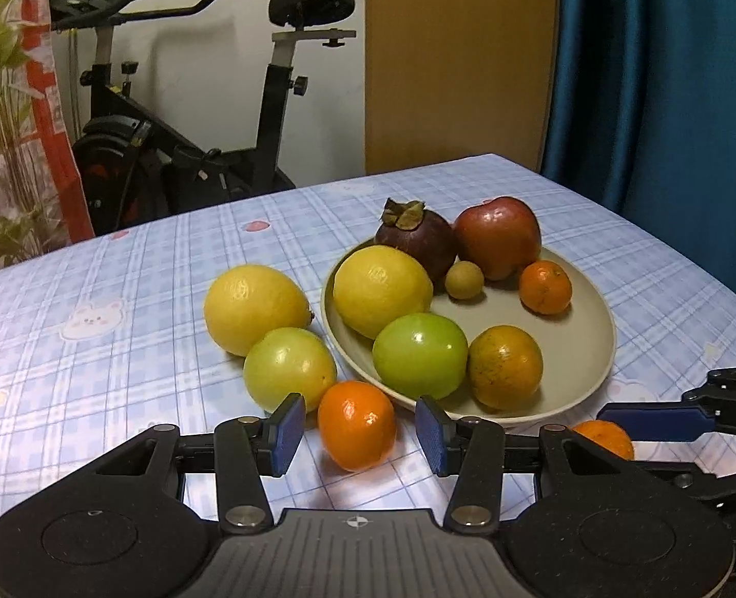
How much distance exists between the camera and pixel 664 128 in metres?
0.364

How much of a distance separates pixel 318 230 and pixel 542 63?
487 mm

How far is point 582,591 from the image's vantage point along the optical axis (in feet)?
0.123

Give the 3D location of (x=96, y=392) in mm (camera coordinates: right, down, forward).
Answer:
(-179, 60, 203)

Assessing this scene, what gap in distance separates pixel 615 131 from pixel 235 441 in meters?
0.657

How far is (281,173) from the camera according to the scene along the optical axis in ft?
3.470

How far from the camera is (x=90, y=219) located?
95.2 cm

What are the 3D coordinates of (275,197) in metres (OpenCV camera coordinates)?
(-0.110, -0.122, 0.442)

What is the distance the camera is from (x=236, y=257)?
33.1 centimetres

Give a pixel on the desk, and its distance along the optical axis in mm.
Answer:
[109, 294], 288 mm

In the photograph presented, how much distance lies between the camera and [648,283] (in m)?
0.304

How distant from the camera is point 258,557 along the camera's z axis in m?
0.049

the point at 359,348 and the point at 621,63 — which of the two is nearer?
the point at 359,348

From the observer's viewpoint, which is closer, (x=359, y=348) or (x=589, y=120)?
(x=359, y=348)

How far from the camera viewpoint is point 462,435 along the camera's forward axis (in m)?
0.104

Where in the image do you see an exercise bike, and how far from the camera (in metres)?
[177,138], 0.924 metres

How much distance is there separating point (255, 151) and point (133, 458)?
103.6cm

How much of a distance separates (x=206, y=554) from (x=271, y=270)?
18.6cm

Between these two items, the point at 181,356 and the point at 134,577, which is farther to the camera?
the point at 181,356
